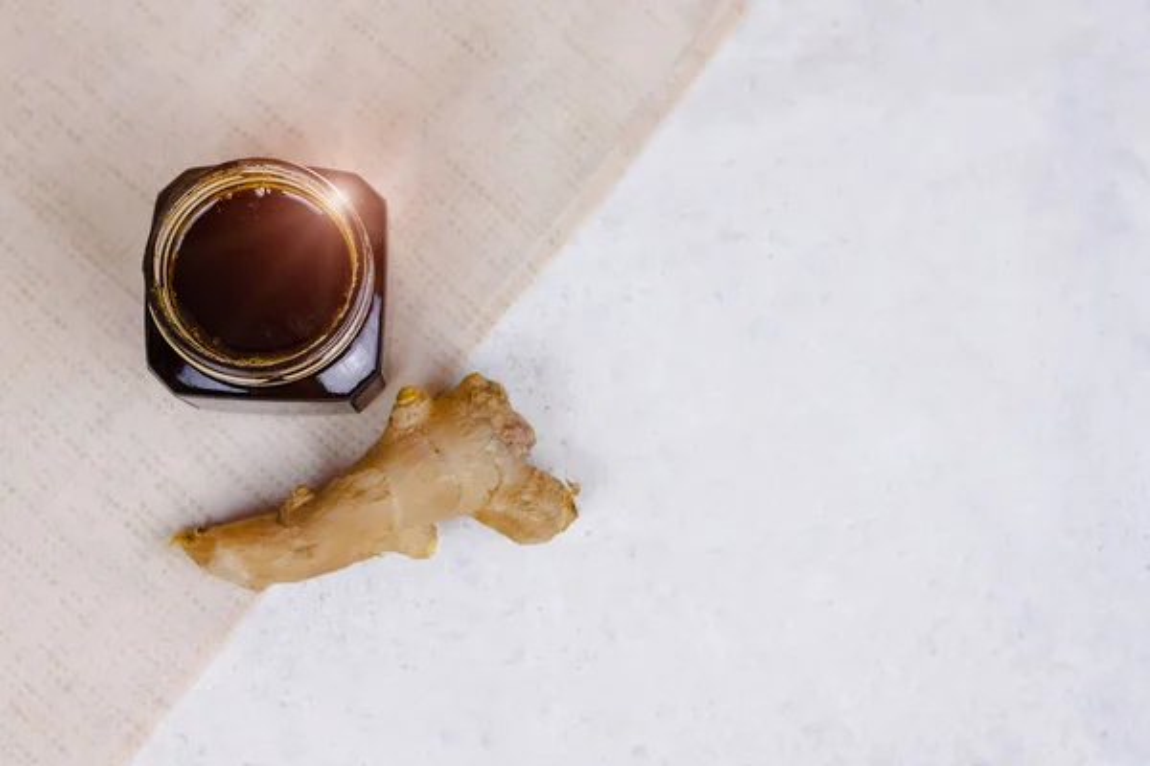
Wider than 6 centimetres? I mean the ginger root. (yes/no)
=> No
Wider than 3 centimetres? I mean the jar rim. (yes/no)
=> Yes
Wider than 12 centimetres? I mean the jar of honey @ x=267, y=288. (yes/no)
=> No
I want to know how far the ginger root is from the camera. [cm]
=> 57.8
